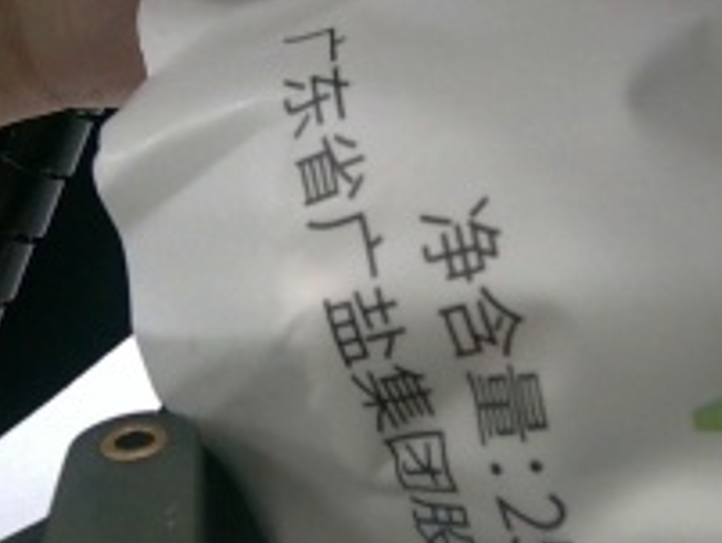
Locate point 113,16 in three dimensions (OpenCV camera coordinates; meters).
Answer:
(-0.035, -0.037, 0.112)

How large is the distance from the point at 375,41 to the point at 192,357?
0.117ft

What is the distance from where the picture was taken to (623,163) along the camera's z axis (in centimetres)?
6.4

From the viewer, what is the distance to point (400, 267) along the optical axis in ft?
0.225

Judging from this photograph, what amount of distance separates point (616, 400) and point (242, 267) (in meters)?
0.036

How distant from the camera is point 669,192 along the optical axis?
63mm

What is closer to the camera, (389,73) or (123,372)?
(389,73)

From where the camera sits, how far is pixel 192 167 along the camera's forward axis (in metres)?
0.080

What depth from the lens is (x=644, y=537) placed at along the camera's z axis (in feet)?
0.210

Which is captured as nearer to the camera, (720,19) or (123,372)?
(720,19)

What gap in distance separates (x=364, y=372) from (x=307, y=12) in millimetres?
37

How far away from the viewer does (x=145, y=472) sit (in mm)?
74

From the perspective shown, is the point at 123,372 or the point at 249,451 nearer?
the point at 249,451

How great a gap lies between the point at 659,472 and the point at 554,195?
0.080ft

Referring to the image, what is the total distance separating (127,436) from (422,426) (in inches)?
1.23

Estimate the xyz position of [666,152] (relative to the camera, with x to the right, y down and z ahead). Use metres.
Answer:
(0.026, -0.010, 0.064)

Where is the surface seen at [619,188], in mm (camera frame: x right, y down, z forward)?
(22, -7, 64)

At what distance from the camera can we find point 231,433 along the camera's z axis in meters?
0.078

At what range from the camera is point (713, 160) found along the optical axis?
6.4 cm

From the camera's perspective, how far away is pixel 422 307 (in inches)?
2.66

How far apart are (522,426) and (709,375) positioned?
1.6 cm
